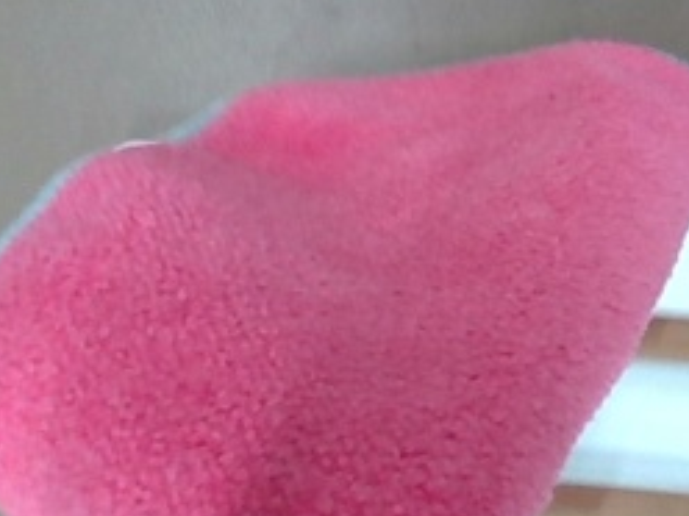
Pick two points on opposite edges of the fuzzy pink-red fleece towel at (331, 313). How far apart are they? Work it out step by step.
Physical size ≈ 8.7 cm
Edges: (73, 166), (570, 449)
Apparent size = √((570 - 73)² + (449 - 166)²) = 572 px
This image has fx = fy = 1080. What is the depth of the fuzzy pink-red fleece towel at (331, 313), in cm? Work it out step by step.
Distance = focal length × physical size / apparent size = 1080 × 8.7 / 572 = 16.4 cm
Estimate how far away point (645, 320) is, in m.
0.175
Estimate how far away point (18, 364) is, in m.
0.149
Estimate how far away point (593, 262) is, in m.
0.171
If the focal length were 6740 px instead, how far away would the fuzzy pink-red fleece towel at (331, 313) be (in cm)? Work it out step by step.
Distance = focal length × physical size / apparent size = 6740 × 8.7 / 572 = 102.5 cm
